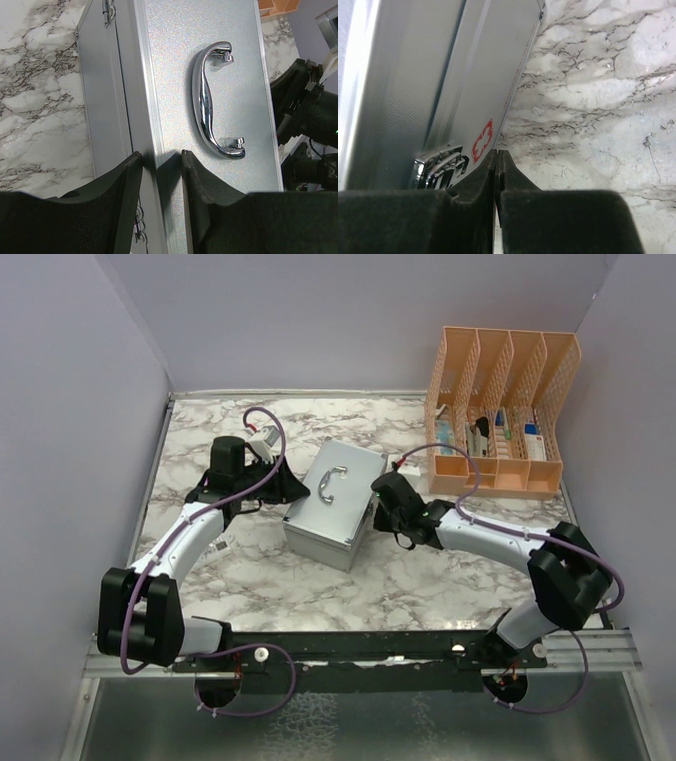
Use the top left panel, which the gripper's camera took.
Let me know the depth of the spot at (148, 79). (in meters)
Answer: ~0.137 m.
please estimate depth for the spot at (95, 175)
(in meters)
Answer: ~0.261 m.
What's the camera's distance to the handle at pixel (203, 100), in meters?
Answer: ~0.153 m.
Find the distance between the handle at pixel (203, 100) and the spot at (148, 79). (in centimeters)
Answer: ~4.4 cm.
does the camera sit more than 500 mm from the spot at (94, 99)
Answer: No.
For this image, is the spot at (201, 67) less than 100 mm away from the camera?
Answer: No.
